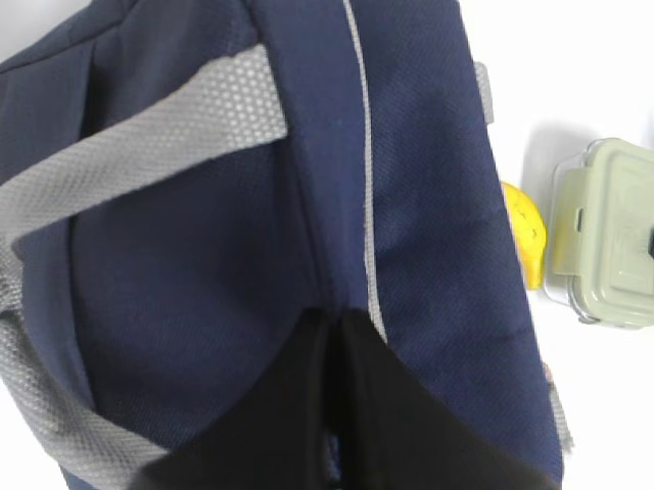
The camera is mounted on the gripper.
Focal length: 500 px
Ranking the point at (609, 208) and the point at (580, 66) by distance from the camera, which comes out farther? Use a full sentence. Answer: Comparing the point at (580, 66) and the point at (609, 208), the more distant object is the point at (580, 66).
Does the point at (557, 180) lie beyond 30 centimetres of the camera? Answer: Yes.
Any idea how far the point at (530, 118) is from the point at (10, 445)? (Unit: cm) Use a full sentence. Answer: distance from the point at (530, 118) to the point at (10, 445) is roughly 42.6 centimetres
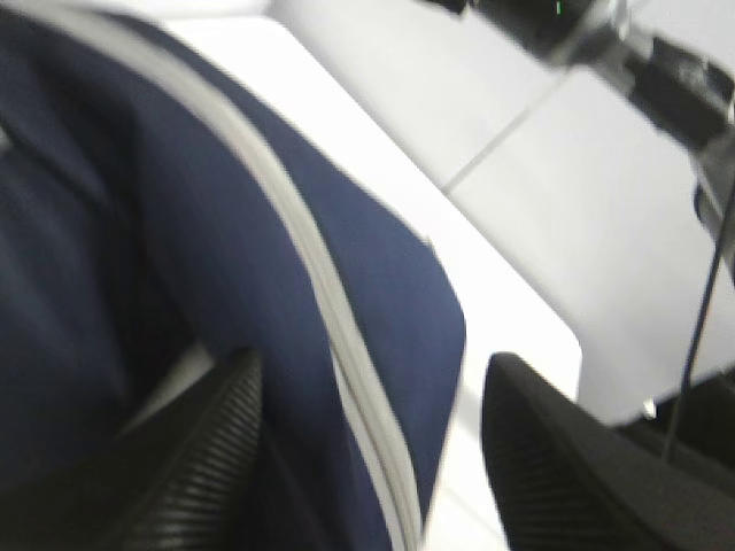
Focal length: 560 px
Ranking the point at (480, 478) and the point at (217, 437) by distance from the camera, which comes out farther? Use a full sentence. Answer: Comparing the point at (217, 437) and the point at (480, 478), the more distant object is the point at (480, 478).
Does the point at (252, 49) lie beyond 100 centimetres of the camera? Answer: No.
Any idea how far the point at (480, 478) is from the point at (564, 443)? (Unit: cm) Use a full sentence. Answer: distance from the point at (480, 478) to the point at (564, 443) is roughly 38.4 centimetres
